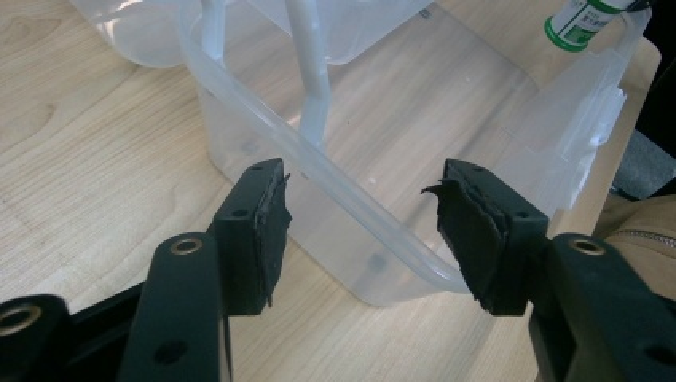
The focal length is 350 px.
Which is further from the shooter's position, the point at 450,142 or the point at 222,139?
the point at 450,142

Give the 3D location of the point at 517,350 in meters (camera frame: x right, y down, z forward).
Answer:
(0.122, 0.109, 0.234)

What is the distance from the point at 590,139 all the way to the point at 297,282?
18.8 cm

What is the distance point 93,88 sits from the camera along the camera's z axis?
23.6 centimetres

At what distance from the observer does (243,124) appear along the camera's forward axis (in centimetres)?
17.3

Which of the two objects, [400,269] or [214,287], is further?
[400,269]

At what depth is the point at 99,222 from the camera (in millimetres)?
202

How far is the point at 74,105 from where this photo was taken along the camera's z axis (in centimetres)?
22.8

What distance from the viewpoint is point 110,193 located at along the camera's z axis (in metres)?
0.211

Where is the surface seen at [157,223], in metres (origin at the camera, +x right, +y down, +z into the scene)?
(-0.110, 0.020, 0.210)

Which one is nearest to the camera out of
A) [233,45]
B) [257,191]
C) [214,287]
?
[214,287]

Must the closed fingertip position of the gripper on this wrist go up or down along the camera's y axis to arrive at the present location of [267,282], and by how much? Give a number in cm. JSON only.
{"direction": "down", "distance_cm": 2.7}

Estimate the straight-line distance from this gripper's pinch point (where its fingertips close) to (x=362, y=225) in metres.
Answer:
0.036

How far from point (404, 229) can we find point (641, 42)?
551 millimetres

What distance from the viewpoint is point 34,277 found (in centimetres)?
18.3

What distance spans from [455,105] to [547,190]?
0.539 ft

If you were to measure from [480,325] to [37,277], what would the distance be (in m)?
0.267

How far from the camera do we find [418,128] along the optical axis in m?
0.295

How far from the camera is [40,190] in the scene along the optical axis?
20.1cm

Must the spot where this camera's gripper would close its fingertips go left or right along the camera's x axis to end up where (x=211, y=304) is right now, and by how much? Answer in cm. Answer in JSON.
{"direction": "left", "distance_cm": 2.6}

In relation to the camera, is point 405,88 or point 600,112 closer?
point 600,112

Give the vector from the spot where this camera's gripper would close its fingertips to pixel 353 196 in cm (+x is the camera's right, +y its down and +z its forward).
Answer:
(0.1, 0.7, 2.8)

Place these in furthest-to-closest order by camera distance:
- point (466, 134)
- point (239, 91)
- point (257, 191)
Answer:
1. point (466, 134)
2. point (239, 91)
3. point (257, 191)

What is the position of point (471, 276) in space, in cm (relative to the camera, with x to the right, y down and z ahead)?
(3.6, 2.3, 9.3)

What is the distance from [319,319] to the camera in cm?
21.1

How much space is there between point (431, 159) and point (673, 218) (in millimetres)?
191

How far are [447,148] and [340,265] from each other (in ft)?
0.492
